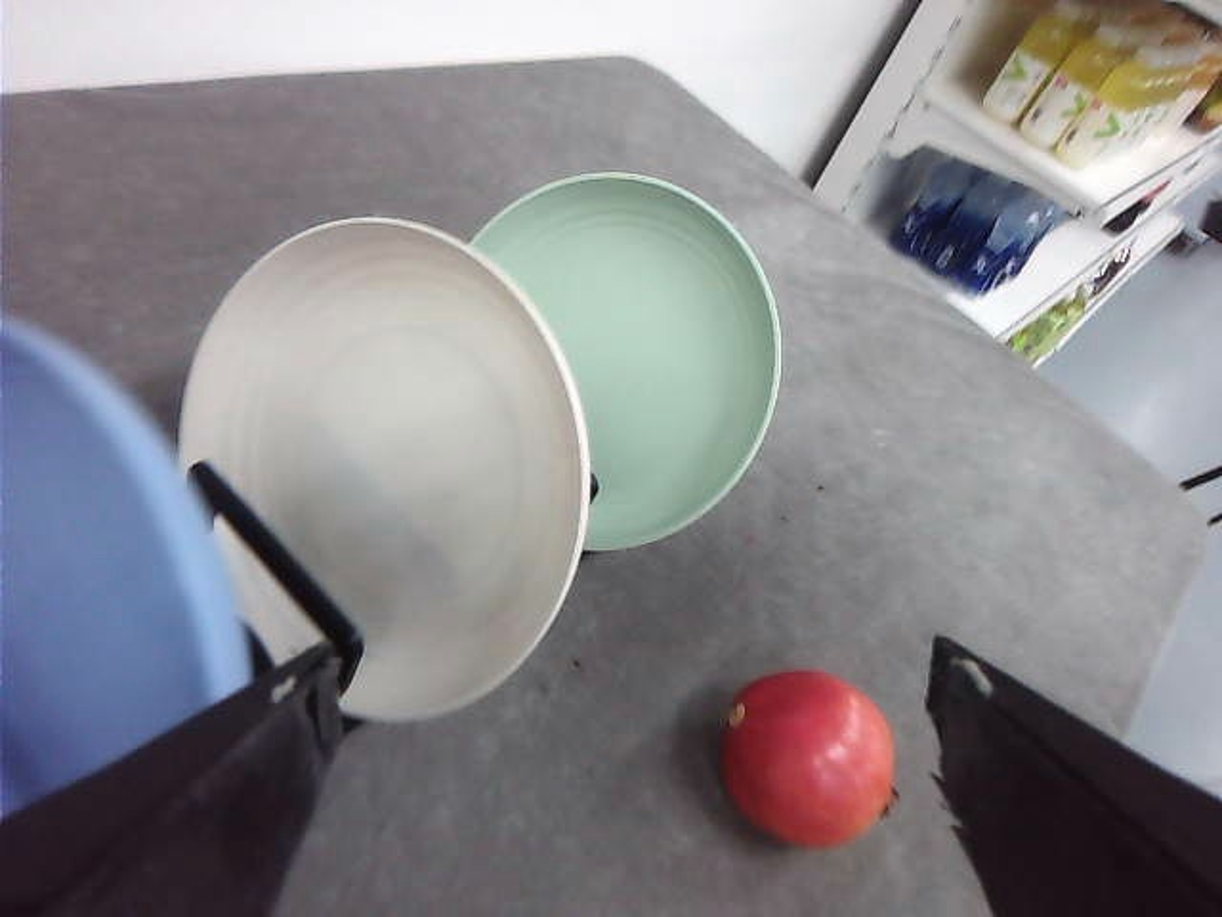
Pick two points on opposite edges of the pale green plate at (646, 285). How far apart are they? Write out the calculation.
Real size ≈ 19.7 cm
Edges: (588, 176), (711, 508)
Apparent size = √((711 − 588)² + (508 − 176)²) = 354 px
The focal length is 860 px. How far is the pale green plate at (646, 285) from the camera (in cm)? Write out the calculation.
Distance = focal length × real size ÷ apparent size = 860 × 19.7 ÷ 354 = 47.9 cm
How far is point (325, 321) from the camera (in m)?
0.392
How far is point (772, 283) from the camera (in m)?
0.802
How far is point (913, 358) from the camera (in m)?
0.807
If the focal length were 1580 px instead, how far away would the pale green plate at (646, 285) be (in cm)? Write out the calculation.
Distance = focal length × real size ÷ apparent size = 1580 × 19.7 ÷ 354 = 87.9 cm
